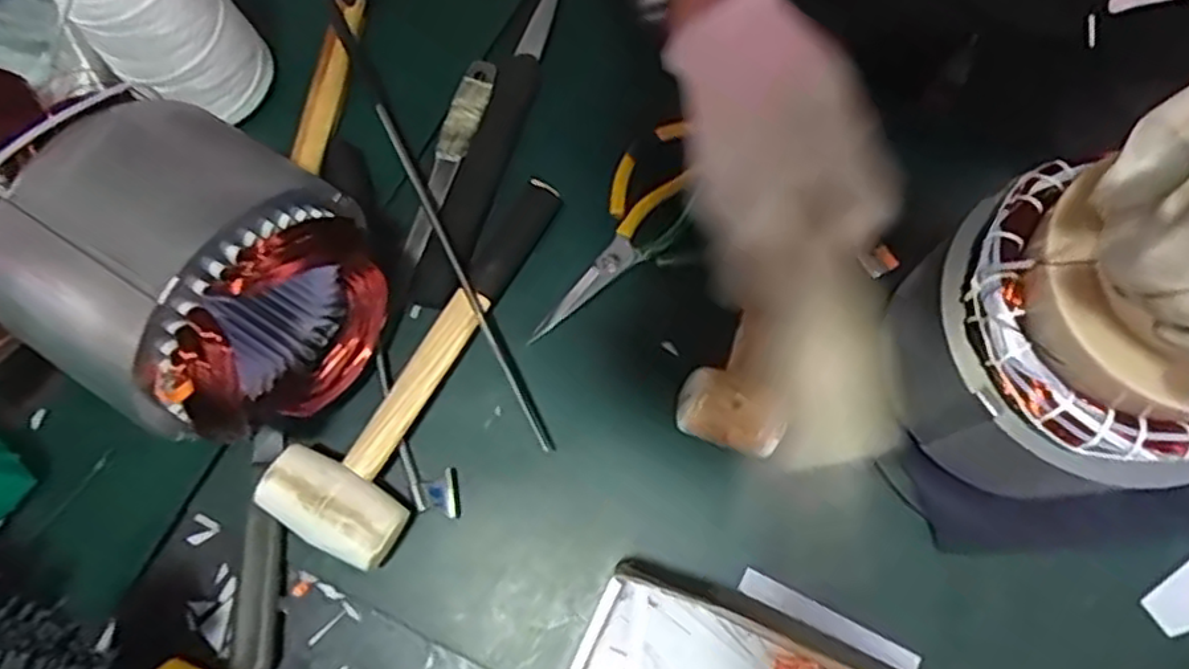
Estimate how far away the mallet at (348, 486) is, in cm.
48.4
